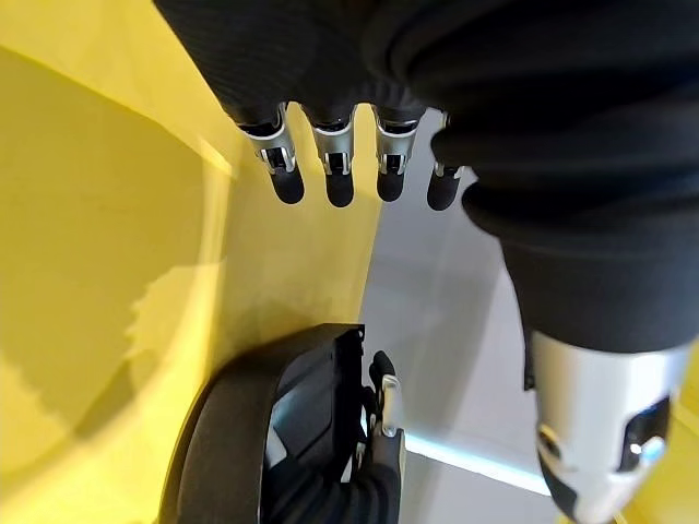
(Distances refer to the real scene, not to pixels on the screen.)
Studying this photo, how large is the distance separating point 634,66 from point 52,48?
0.429 ft

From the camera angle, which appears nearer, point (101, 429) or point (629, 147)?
point (629, 147)

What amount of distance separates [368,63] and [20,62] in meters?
0.093

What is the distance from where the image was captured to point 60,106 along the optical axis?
9.7cm

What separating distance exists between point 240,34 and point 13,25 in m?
0.067

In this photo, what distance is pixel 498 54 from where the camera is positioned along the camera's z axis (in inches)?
1.75

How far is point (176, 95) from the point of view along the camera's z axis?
12.9 cm

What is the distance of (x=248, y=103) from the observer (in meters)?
0.091

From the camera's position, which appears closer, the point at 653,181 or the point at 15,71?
the point at 653,181

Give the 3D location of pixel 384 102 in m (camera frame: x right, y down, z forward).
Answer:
(0.007, -0.047, 0.090)

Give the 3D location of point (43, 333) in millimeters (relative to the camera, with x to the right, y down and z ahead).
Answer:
(-98, 16, 107)

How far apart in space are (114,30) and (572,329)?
0.147 meters

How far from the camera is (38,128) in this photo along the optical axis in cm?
9.3

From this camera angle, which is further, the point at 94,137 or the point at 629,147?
the point at 94,137

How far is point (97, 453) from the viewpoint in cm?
13.5

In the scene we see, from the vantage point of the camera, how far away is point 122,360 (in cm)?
13.6

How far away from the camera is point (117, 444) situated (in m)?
0.143

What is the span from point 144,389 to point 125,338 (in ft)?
0.098

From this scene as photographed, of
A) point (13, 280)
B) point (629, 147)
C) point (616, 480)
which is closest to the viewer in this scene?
point (629, 147)

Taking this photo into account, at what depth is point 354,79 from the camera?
3.07 inches

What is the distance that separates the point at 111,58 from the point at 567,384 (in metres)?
0.151

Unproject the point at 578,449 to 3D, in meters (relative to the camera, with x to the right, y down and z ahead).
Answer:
(0.043, 0.033, 0.067)

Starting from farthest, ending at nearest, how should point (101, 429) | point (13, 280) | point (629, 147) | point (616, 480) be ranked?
point (101, 429), point (13, 280), point (616, 480), point (629, 147)
